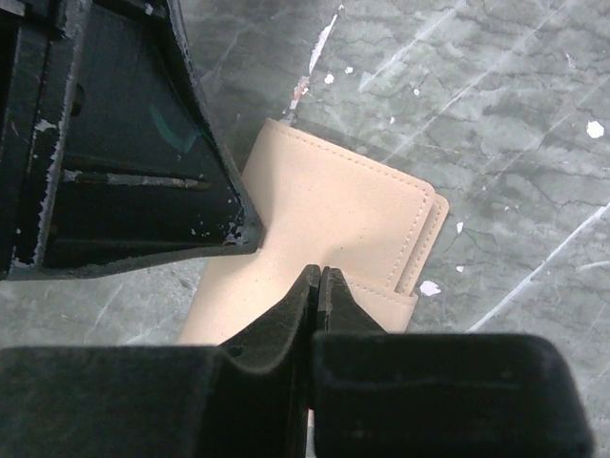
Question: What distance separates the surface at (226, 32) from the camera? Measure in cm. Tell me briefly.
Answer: Seen from the camera, the surface at (226, 32) lies at a depth of 17.1 cm.

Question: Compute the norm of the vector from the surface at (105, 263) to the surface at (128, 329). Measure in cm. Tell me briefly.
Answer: Measured point to point, the surface at (105, 263) and the surface at (128, 329) are 9.2 cm apart.

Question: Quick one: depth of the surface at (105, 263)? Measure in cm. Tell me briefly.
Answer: In this image, the depth of the surface at (105, 263) is roughly 10.7 cm.

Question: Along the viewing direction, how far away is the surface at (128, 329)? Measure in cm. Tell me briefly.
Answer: Along the camera's viewing axis, the surface at (128, 329) is 18.7 cm out.

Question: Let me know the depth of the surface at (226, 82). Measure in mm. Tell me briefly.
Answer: In this image, the depth of the surface at (226, 82) is roughly 173 mm.

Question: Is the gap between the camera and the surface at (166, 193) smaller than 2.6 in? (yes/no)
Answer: no

